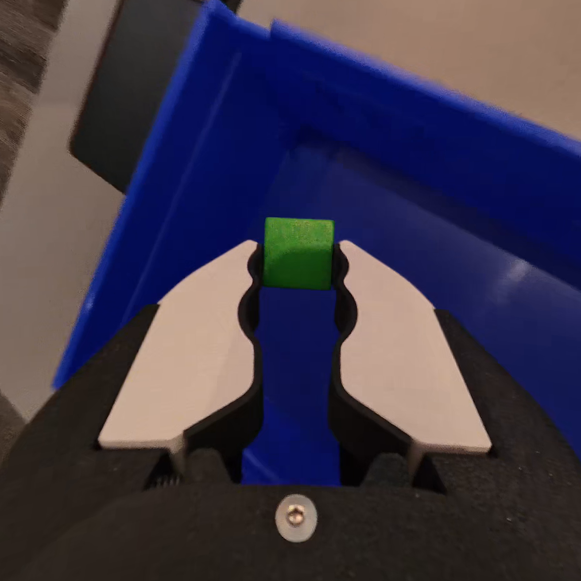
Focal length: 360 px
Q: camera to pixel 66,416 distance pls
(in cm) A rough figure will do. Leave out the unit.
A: 7
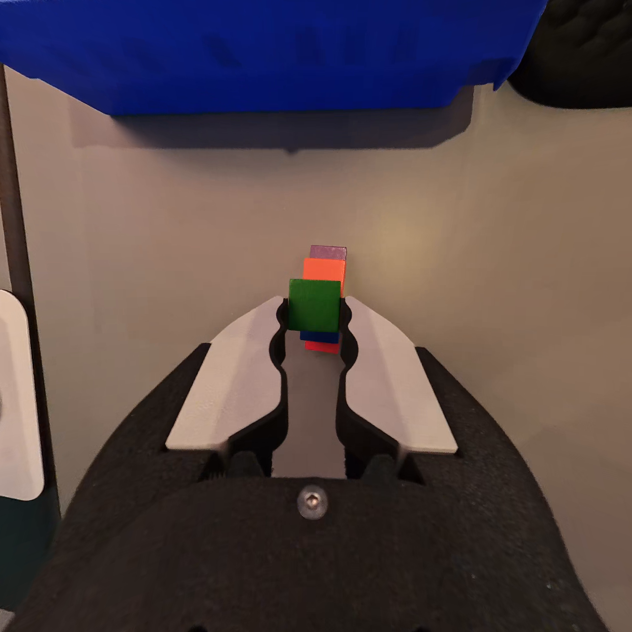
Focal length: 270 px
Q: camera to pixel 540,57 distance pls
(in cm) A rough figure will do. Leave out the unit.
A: 16
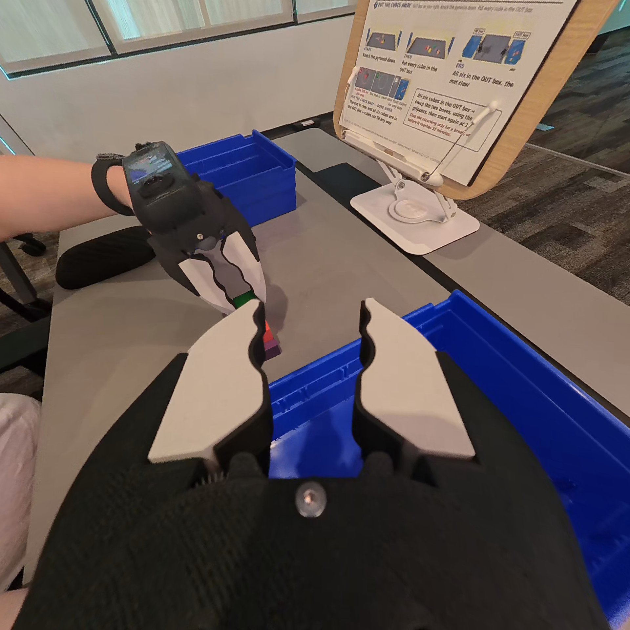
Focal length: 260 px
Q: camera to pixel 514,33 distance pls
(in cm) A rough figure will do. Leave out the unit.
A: 26
